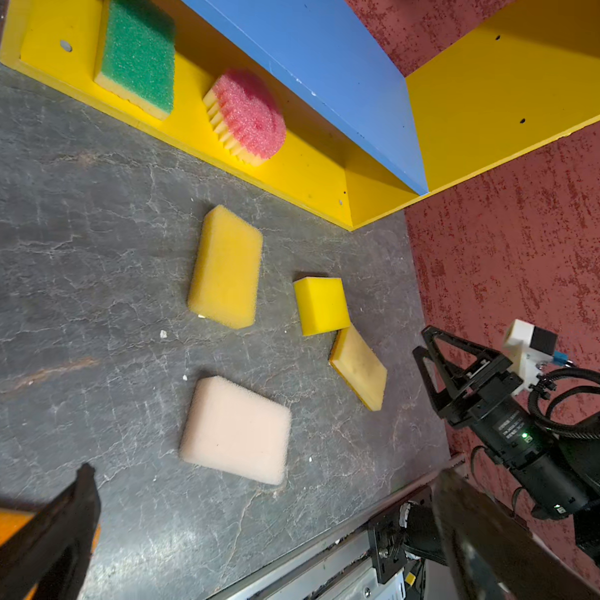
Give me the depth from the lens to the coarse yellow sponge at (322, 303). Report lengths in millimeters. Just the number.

456

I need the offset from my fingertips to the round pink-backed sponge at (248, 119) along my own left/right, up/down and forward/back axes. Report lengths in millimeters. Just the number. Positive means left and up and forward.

16, 85, 380

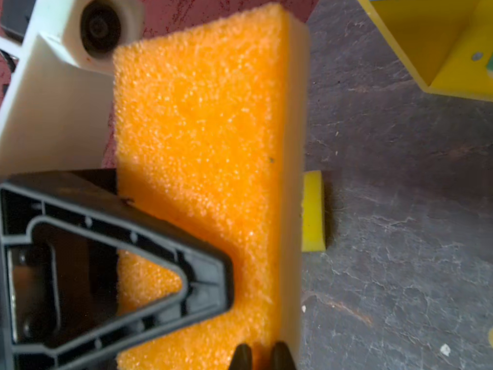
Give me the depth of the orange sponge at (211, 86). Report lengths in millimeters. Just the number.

100

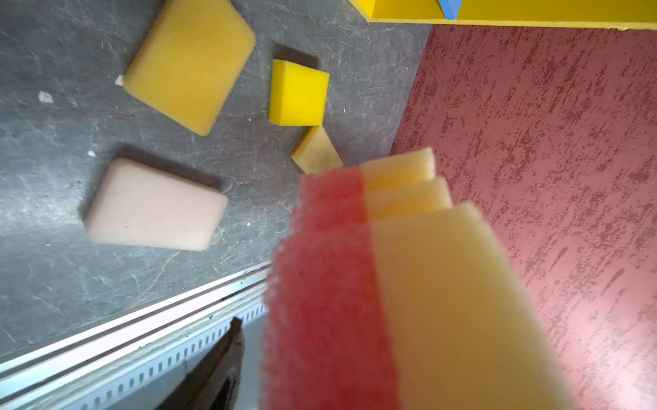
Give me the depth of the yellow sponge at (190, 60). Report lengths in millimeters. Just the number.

203

